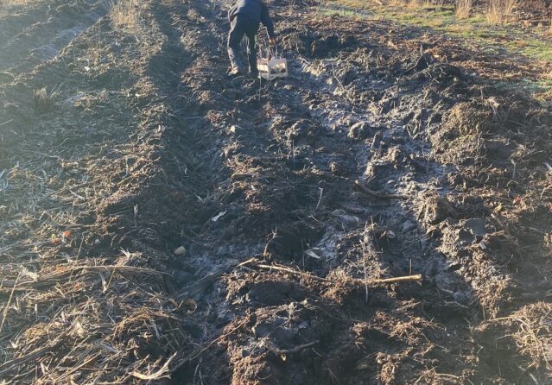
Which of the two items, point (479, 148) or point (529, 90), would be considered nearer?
point (479, 148)

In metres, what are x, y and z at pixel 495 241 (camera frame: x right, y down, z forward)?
(1.96, 0.44, 3.90)

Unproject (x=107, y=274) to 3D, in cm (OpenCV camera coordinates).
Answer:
(-151, 74, 392)

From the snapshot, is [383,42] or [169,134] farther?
[383,42]

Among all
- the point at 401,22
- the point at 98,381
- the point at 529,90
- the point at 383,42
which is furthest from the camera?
the point at 401,22

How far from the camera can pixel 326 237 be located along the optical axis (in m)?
4.50

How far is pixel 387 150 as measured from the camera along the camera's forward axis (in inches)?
223

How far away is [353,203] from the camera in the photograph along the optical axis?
495 centimetres

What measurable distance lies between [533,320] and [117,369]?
3.00 metres

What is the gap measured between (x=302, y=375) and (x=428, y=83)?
4989mm

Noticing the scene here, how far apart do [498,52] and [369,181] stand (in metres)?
5.14

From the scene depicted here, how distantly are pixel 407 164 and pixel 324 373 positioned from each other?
302 centimetres

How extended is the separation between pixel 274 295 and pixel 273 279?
17cm

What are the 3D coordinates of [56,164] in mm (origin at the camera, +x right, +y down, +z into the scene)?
(-2915, -373, 5801)

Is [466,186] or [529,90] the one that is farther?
[529,90]

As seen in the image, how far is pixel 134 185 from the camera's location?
5113 mm

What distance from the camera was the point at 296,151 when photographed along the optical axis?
582cm

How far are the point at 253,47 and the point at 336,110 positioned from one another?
2440 mm

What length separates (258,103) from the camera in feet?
23.7

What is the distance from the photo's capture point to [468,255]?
3.92 m

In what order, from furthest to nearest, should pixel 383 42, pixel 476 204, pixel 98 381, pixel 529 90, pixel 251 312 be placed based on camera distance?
pixel 383 42
pixel 529 90
pixel 476 204
pixel 251 312
pixel 98 381

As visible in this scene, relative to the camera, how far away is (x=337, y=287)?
3754 millimetres

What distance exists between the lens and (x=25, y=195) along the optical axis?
17.0ft
